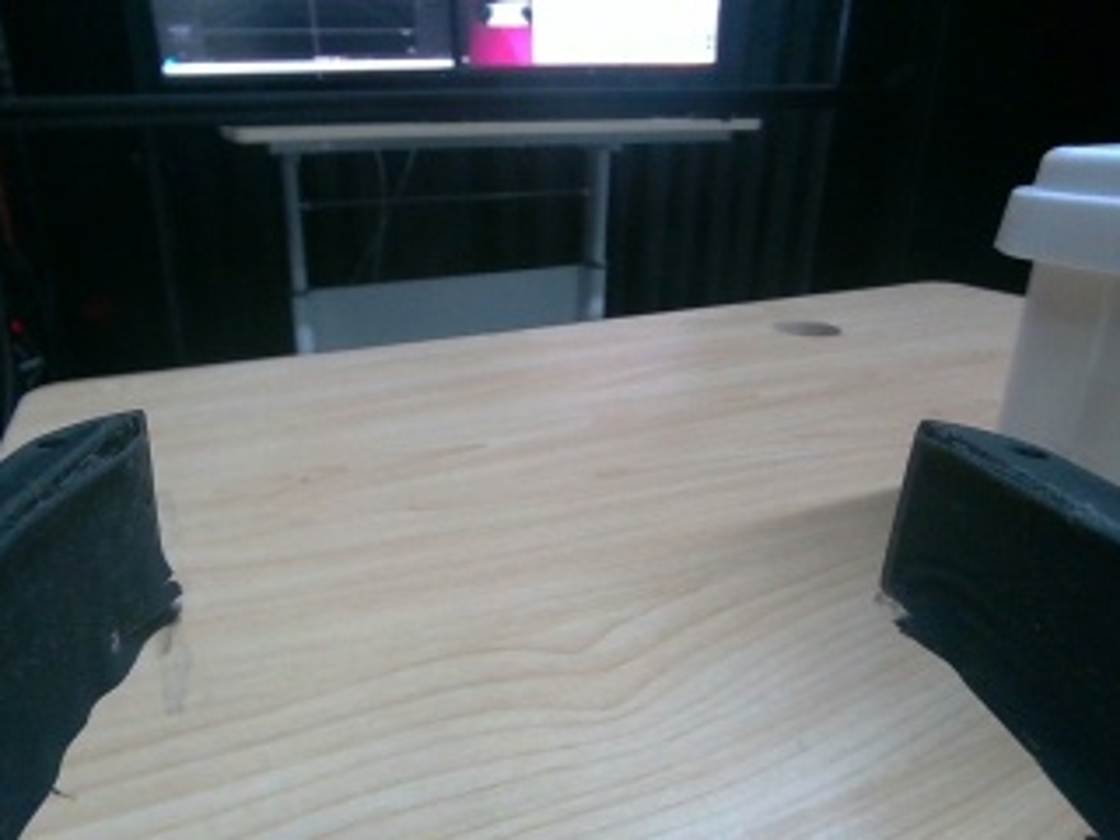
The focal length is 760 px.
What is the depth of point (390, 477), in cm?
36.0
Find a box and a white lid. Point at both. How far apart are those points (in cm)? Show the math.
Box: at (1104, 320), depth: about 21.3 cm
White lid: at (1104, 215), depth: about 20.4 cm
Offset across the image: about 2.8 cm
Depth offset = 21.3 - 20.4 = 0.9 cm
Straight-line distance = sqrt(offset across the image^2 + depth offset^2) = sqrt(2.8^2 + 0.9^2) = 2.9 cm
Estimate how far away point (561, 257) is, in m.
2.102
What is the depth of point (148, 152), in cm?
173.2
